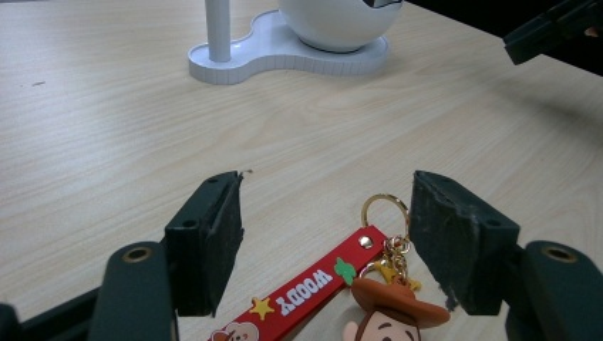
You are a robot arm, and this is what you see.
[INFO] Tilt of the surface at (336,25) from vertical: 14 degrees
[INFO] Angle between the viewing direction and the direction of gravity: 47 degrees
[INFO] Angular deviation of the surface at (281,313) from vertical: 78 degrees
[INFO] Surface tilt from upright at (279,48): 89 degrees
